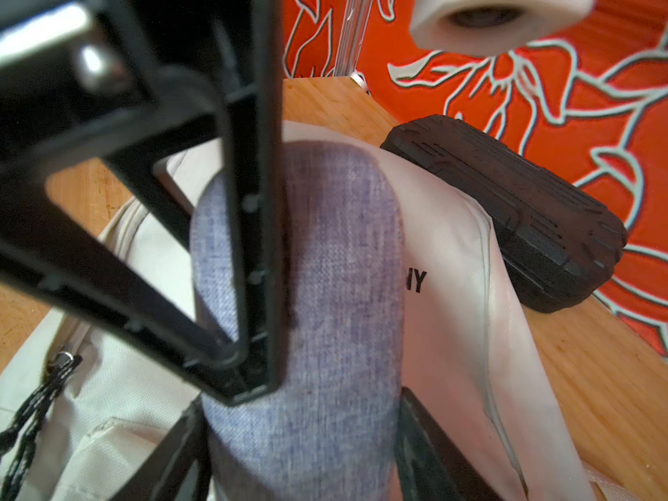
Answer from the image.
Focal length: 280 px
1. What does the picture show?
A black gripper is at a bluish-grey fabric item in front of a pale bag, with a black case on a wooden surface beside a red patterned backdrop.
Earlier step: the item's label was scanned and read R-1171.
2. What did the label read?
The label read R-1171.
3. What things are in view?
Gripper, fabric item, pale bag, black case, wooden surface, red patterned backdrop
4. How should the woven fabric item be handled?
Grip it gently by its sides so the fabric isn't snagged or crushed.
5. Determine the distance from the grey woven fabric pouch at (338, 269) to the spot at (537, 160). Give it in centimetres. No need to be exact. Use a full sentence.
The distance separating the grey woven fabric pouch at (338, 269) and the spot at (537, 160) is roughly 42 cm.
